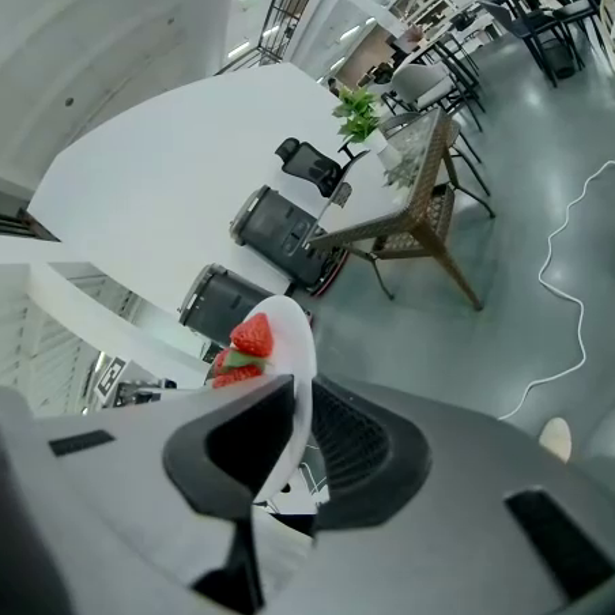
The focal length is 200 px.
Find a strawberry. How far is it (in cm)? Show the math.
Location: (252, 338)
Endpoints: (247, 320), (256, 356)
Size in pixels = √((256 − 247)² + (356 − 320)²) = 37 px
Physical size ≈ 2.6 cm
Distance = focal length × physical size ÷ size in pixels = 200 × 2.6 ÷ 37 = 14.1 cm
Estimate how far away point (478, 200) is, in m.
0.810
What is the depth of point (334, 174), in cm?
216.6
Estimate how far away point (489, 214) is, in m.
0.877
